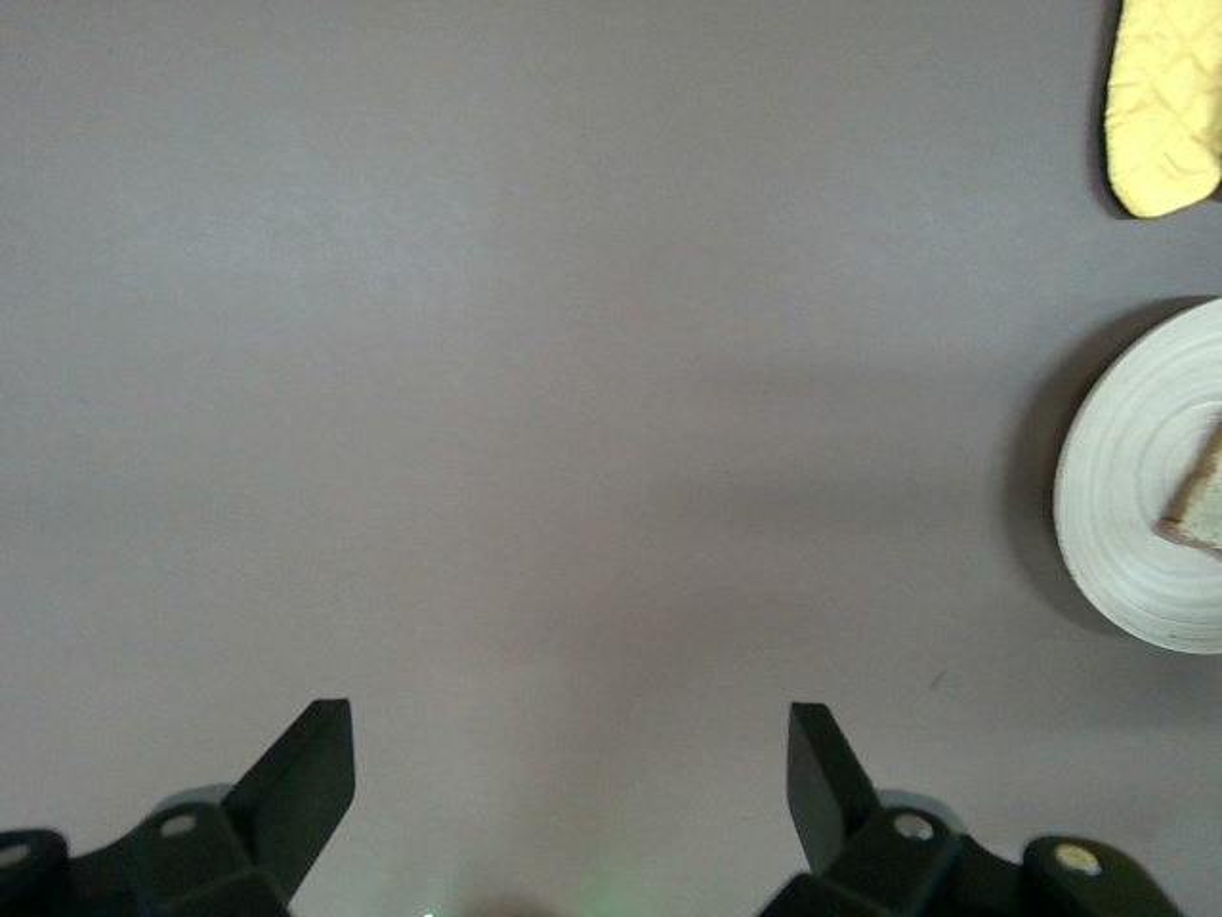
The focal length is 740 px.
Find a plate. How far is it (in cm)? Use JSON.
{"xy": [1148, 419], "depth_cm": 60.2}
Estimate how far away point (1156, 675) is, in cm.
67.5
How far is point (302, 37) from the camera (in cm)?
52.3
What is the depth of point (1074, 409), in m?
0.616
